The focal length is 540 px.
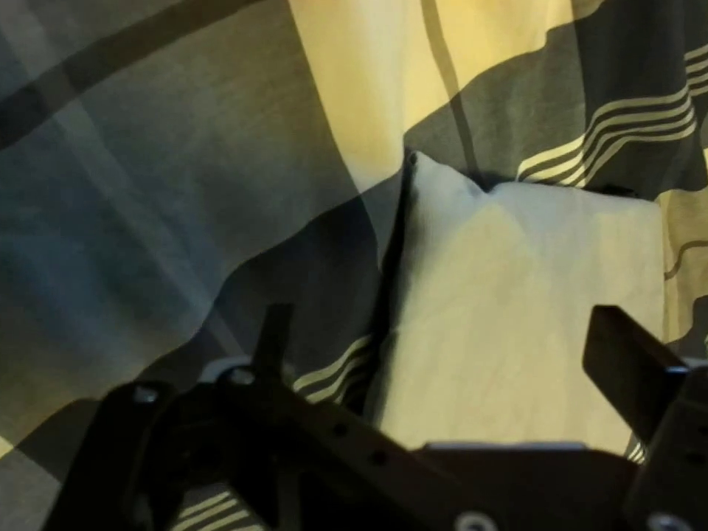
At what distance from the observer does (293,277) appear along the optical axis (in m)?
0.21

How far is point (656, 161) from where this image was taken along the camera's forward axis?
0.35m

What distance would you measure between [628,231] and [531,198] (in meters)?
0.09

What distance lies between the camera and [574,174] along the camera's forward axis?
1.021 feet

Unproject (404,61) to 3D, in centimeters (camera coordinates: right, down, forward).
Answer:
(2.0, -8.2, 22.0)

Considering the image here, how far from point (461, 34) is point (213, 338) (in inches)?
6.55

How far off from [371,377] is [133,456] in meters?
0.17

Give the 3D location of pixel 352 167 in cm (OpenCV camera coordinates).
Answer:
(-0.1, -3.8, 20.7)

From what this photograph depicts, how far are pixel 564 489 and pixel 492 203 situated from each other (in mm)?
170

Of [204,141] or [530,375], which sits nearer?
[204,141]

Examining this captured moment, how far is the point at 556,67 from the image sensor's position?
0.887 feet

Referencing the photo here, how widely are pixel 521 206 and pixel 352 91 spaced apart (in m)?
0.11

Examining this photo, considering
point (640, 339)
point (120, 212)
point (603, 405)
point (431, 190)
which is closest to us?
point (640, 339)

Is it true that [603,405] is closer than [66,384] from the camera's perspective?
No

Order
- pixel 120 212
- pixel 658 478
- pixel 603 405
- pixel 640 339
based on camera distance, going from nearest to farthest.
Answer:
1. pixel 658 478
2. pixel 640 339
3. pixel 120 212
4. pixel 603 405

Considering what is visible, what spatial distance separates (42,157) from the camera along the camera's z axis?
0.14 meters

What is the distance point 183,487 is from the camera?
11.2 centimetres

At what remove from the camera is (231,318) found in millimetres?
192

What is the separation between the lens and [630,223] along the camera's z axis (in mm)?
315

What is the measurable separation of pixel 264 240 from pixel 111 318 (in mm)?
58

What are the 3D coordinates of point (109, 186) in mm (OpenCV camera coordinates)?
(-70, -23, 153)

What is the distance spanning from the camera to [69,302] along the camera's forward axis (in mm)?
155
